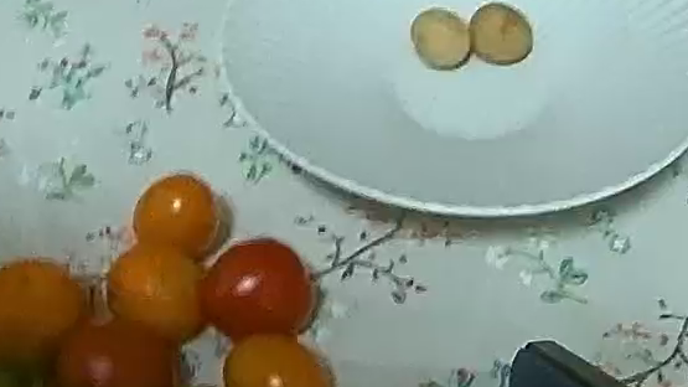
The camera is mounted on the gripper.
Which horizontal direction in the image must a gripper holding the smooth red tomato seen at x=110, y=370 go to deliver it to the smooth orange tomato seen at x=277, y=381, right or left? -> right
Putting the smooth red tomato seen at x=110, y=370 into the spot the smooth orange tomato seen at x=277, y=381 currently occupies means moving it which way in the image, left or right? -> right
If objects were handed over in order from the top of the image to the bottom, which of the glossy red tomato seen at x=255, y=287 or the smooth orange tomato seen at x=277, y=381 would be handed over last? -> the smooth orange tomato
